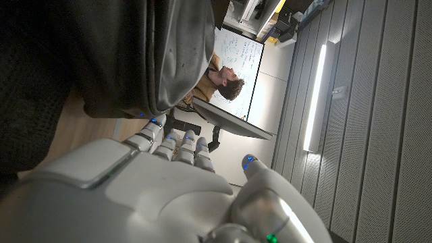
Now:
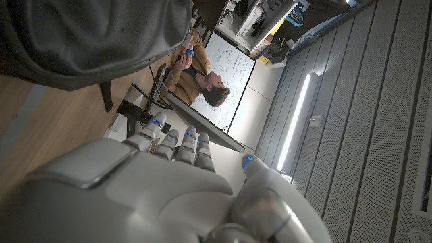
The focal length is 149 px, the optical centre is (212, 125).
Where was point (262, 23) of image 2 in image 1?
[264, 3]
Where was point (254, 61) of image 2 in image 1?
[262, 44]
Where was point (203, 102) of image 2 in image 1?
[218, 97]
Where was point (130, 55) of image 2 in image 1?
[190, 82]
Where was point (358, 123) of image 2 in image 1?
[389, 85]
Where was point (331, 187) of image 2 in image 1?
[367, 159]
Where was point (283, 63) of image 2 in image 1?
[294, 39]
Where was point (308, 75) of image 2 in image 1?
[324, 45]
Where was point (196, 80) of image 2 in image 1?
[209, 78]
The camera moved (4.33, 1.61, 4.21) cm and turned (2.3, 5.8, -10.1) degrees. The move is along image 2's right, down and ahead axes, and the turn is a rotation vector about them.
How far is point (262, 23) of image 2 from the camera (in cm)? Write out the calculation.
Match in image 1: (264, 3)
Lens distortion: small, but non-square pixels can throw off triangulation
Depth ≈ 227.2 cm
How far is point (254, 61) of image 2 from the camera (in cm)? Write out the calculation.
Match in image 1: (262, 44)
Lens distortion: small, but non-square pixels can throw off triangulation
Depth ≈ 222.9 cm
